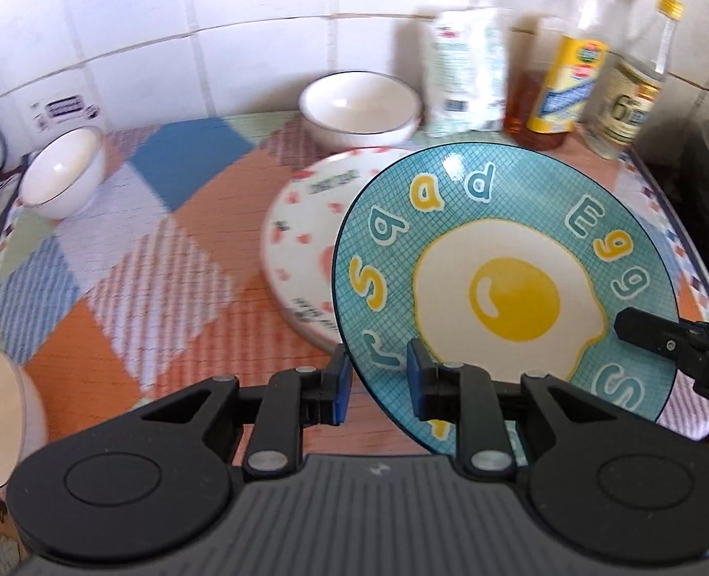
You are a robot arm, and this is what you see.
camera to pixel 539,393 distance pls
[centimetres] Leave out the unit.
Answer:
8.5
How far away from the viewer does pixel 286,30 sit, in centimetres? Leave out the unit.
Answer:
33.6
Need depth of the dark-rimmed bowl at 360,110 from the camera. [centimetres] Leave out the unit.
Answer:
38.9
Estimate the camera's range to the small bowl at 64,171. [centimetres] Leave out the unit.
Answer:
34.5
